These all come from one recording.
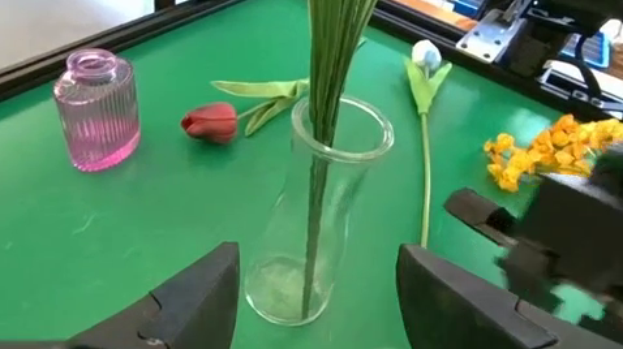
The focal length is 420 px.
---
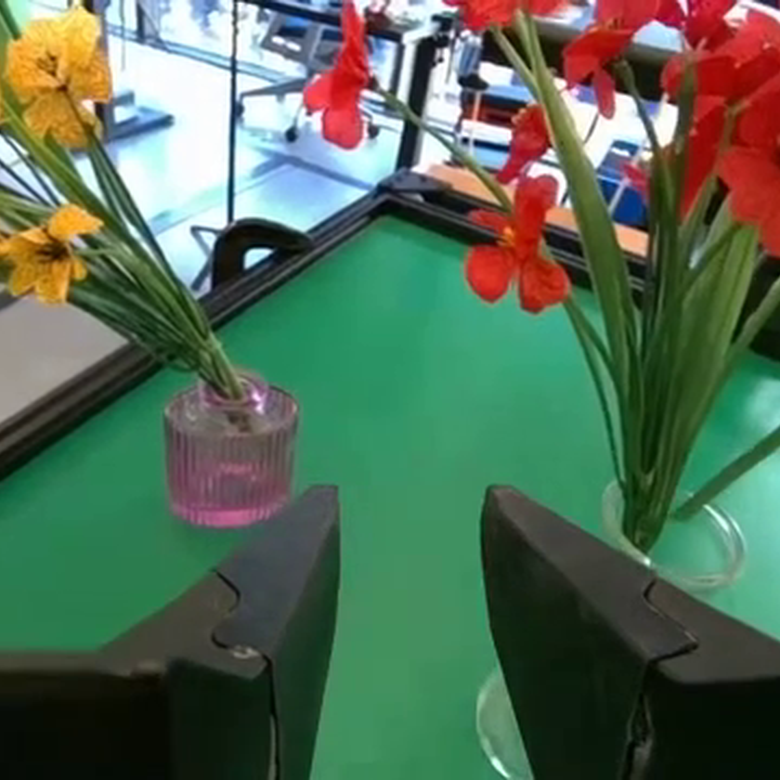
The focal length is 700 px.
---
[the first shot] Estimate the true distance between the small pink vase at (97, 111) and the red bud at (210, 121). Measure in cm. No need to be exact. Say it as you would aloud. nine centimetres
